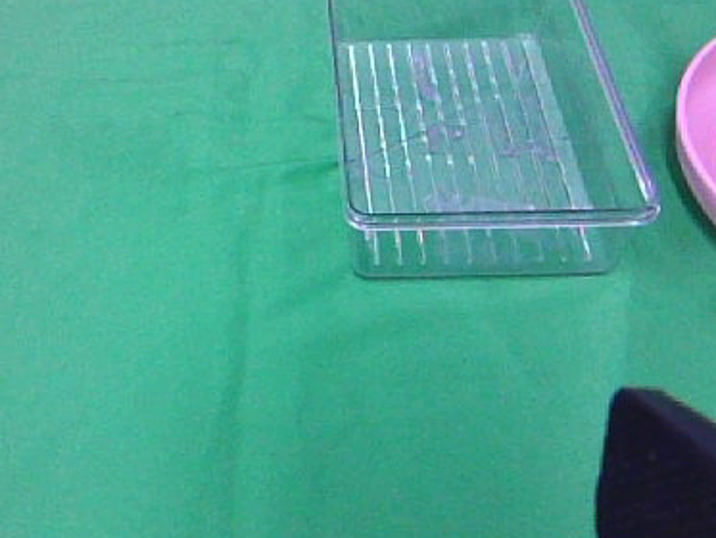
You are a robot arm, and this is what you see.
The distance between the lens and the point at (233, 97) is 51.6 cm.
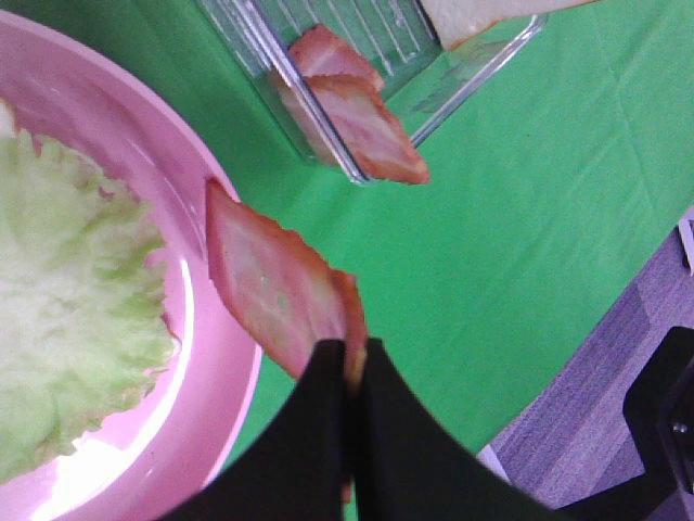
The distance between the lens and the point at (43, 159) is 16.8 cm.
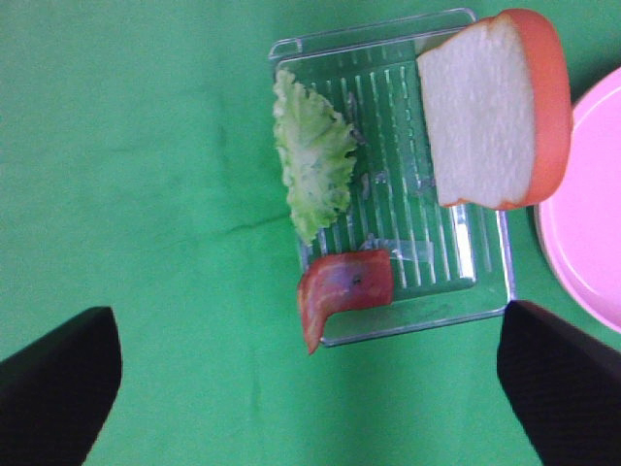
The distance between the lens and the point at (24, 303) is 35.2 cm.
